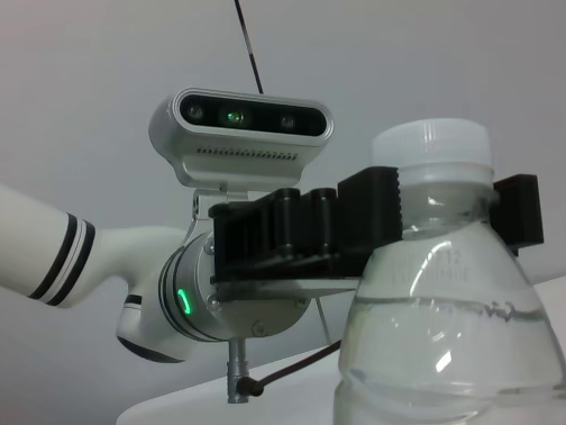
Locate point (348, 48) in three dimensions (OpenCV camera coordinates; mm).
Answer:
(70, -174, 732)

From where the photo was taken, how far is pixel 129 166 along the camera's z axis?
727 millimetres

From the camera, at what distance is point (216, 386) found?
0.721 metres

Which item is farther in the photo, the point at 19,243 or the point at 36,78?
the point at 36,78

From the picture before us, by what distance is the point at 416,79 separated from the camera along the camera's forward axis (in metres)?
0.738

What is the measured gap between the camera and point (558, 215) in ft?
2.516

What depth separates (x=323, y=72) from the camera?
2.408ft

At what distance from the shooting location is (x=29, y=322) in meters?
0.733

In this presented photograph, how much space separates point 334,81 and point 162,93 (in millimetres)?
183

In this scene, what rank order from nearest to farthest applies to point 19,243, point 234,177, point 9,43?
point 234,177
point 19,243
point 9,43

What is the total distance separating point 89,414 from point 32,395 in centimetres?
6.5

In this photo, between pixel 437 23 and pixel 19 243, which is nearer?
pixel 19 243

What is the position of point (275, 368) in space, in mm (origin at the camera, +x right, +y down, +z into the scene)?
(-8, 168, 731)

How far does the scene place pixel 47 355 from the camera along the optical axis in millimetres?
740

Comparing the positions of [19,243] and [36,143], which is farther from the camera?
[36,143]

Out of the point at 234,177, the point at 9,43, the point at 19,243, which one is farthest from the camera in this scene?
the point at 9,43

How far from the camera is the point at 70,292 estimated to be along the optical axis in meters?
0.409

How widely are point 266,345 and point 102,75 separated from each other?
0.348 meters

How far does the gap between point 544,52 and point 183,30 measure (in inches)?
15.04

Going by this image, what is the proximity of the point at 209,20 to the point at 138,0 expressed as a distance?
7.4 cm

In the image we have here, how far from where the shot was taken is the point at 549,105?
29.31 inches

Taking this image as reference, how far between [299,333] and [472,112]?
31.4cm

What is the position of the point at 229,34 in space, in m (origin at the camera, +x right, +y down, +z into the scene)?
(-0.056, -0.187, 0.722)
